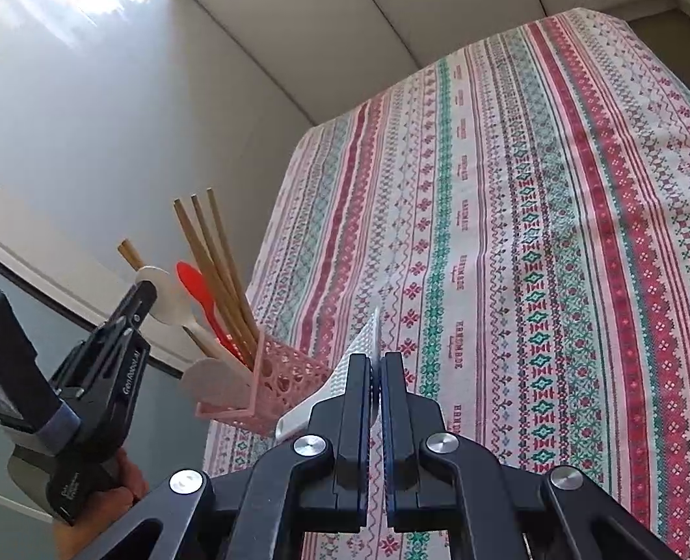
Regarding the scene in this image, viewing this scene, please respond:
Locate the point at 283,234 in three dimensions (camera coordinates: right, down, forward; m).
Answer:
(-0.091, -0.066, 0.584)

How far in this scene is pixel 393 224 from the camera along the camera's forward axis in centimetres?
45.3

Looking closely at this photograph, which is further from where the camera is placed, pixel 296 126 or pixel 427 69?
pixel 296 126

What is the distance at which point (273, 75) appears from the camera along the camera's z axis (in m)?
1.11

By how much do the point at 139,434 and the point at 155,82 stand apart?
0.73 m

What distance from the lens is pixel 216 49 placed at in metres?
0.94

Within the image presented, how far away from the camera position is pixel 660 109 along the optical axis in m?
0.28

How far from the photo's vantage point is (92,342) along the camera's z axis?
0.818ft

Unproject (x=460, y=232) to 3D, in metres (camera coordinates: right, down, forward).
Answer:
(0.115, -0.047, 0.385)

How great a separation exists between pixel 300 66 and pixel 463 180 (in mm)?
886

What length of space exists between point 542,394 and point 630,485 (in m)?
0.10

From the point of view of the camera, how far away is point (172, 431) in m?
0.53

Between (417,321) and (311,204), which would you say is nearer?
(417,321)

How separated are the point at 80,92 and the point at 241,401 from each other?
690 mm

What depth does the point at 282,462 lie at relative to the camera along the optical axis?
7.6cm

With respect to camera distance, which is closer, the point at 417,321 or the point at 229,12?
the point at 417,321

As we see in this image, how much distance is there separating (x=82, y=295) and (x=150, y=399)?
178mm

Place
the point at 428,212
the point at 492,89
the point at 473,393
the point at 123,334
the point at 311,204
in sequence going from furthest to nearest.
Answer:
the point at 311,204 → the point at 492,89 → the point at 428,212 → the point at 473,393 → the point at 123,334

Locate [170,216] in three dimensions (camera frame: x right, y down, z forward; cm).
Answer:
(-35.4, -12.5, 74.6)

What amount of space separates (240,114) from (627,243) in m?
0.98

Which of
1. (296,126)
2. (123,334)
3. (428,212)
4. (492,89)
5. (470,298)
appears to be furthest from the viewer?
(296,126)

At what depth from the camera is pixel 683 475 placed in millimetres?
161

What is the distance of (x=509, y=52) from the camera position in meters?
0.48
